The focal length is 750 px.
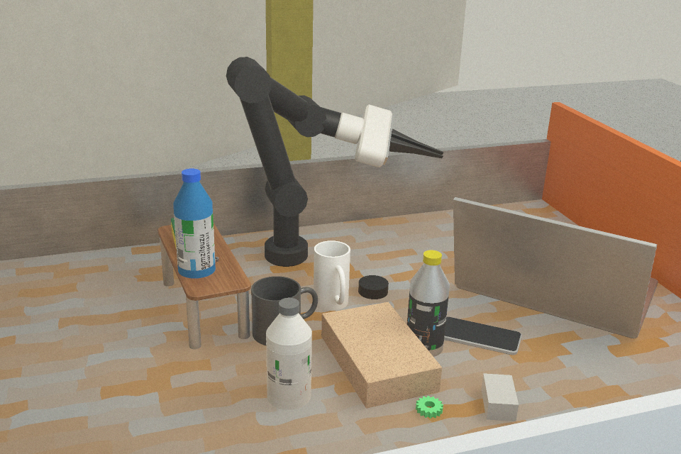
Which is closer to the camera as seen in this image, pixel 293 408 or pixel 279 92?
pixel 293 408

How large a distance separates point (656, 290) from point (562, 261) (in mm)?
317

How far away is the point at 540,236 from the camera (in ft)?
4.28

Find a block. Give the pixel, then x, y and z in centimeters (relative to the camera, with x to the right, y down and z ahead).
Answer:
(499,397), at (24.0, 25.7, 113.2)

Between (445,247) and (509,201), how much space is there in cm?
32.1

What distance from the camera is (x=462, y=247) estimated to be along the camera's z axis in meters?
1.41

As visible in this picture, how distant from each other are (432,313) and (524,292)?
0.26m

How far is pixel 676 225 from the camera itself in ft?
4.81

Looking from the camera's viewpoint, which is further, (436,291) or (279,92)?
(279,92)

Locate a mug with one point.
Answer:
(331, 274)

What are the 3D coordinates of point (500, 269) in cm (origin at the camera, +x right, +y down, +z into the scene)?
(29.8, 8.0, 140.0)

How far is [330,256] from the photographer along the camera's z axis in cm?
142.1

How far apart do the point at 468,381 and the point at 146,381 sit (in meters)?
0.52

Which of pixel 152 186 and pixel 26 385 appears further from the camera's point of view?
pixel 152 186

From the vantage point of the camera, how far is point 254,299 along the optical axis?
1.27 m

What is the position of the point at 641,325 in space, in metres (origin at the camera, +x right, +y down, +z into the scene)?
(0.548, 0.179, 1.367)

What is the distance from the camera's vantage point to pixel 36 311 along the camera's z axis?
1366 millimetres

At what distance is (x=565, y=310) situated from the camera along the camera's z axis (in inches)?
54.41

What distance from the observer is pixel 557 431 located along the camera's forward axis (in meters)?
0.69
